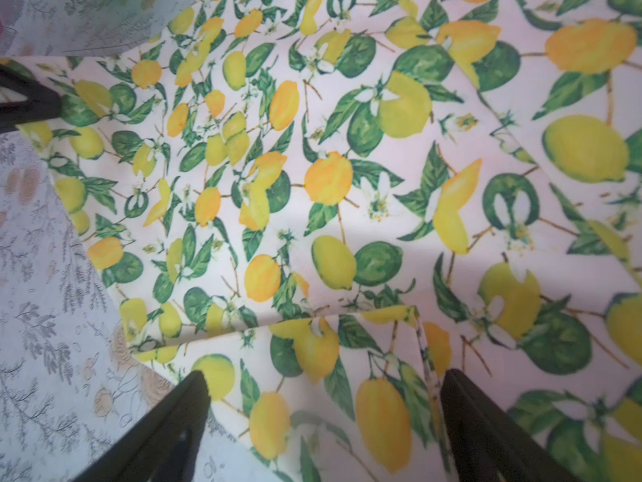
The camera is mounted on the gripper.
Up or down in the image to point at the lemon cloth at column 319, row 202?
That's a move up.
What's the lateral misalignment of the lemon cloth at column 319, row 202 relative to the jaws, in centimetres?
Close to 0.4 cm left.
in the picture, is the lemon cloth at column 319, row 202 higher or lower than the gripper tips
In the picture, the lemon cloth at column 319, row 202 appears higher than the gripper tips.
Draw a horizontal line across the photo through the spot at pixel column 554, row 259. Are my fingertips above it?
No.
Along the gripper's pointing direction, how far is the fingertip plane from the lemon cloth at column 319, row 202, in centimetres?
I'd say 6.4 cm.
